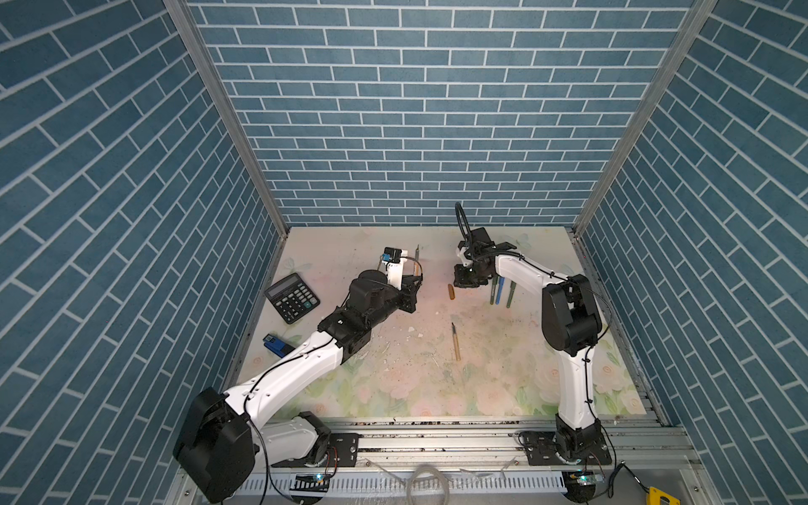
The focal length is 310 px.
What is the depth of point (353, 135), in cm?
96.4
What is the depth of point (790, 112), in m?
0.56
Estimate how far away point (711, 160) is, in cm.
70.5
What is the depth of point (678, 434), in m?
0.80
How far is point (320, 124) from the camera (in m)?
0.94
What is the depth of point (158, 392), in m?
0.67
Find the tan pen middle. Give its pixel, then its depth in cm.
(454, 333), 94.9 cm
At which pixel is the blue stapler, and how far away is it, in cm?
(271, 342), 89.2 cm
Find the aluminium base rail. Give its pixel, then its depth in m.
(429, 457), 0.746 m
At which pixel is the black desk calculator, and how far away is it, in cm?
(291, 296), 100.7 cm
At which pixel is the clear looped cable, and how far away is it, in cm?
(434, 469), 74.0 cm
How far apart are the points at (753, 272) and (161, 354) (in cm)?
124.0
